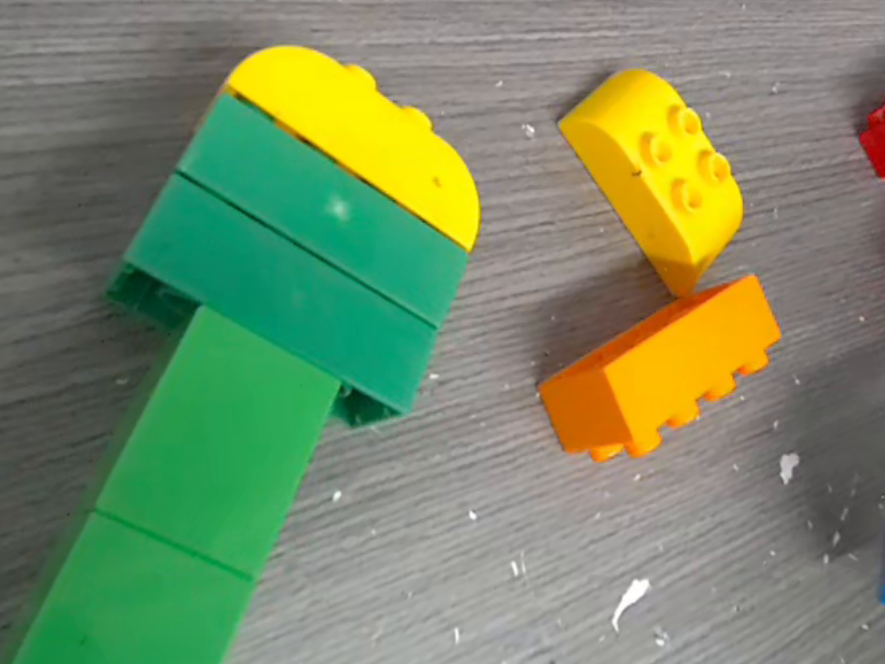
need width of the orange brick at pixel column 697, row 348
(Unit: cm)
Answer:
2.7 cm.
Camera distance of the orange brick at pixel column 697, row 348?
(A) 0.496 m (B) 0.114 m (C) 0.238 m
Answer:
C
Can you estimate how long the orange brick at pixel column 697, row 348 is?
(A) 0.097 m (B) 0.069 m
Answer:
B
